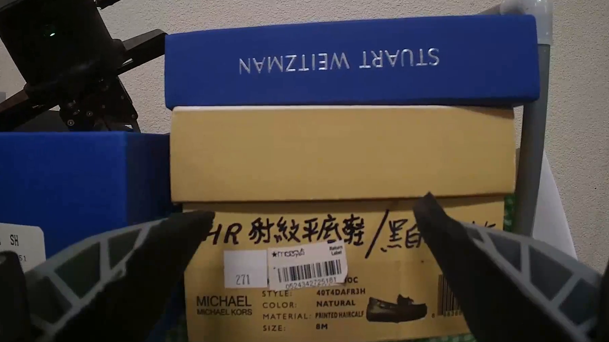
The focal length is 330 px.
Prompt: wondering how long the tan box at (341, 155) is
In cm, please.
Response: About 16.8 centimeters

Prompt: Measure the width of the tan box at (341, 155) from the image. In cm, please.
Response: About 4.4 centimeters

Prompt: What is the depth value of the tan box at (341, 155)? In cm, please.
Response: About 15.2 centimeters

